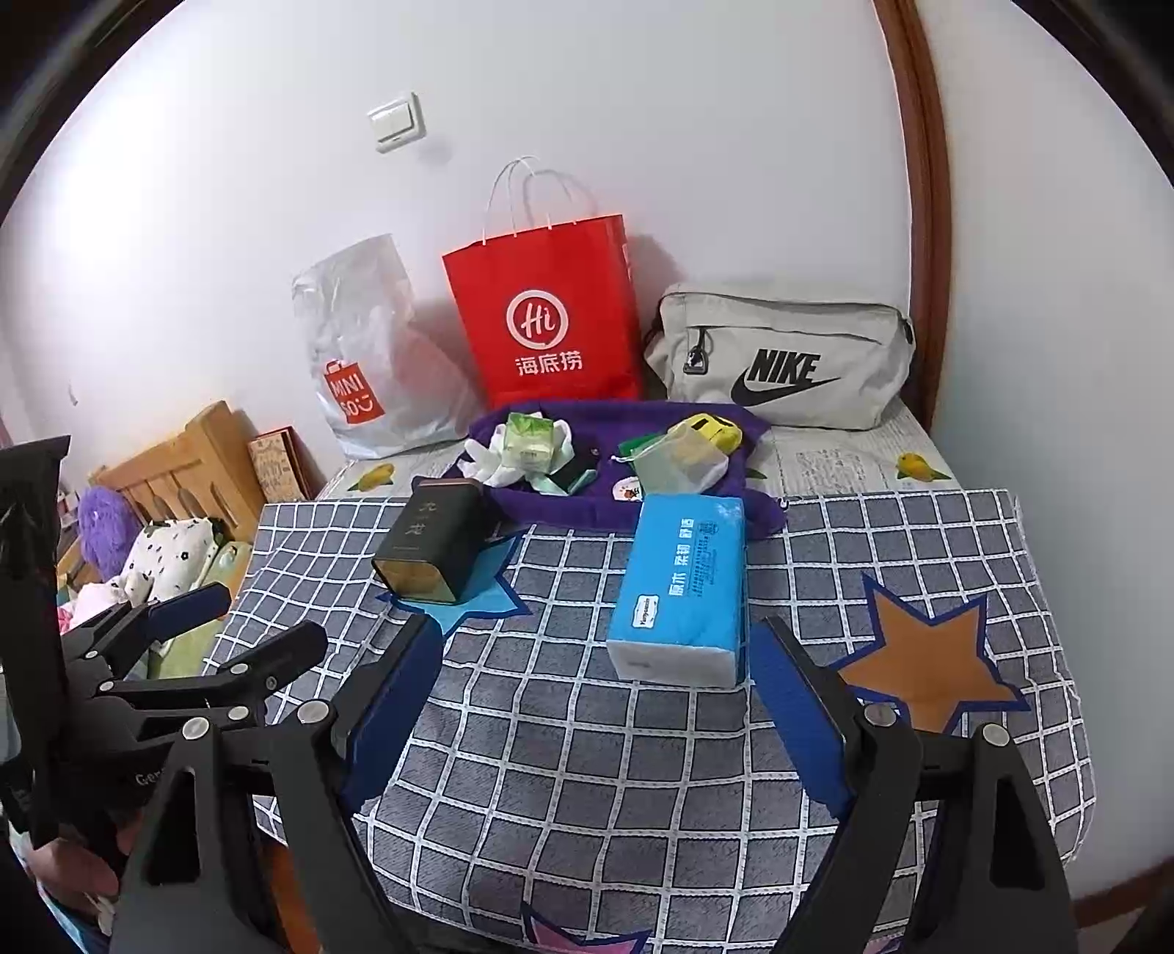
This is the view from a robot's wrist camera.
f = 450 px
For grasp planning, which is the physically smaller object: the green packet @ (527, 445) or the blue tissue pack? the green packet
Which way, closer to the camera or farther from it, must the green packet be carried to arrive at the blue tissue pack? closer
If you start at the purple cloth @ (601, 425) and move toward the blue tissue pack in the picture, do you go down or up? down
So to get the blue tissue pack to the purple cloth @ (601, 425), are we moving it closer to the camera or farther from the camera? farther
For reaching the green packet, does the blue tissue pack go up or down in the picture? up
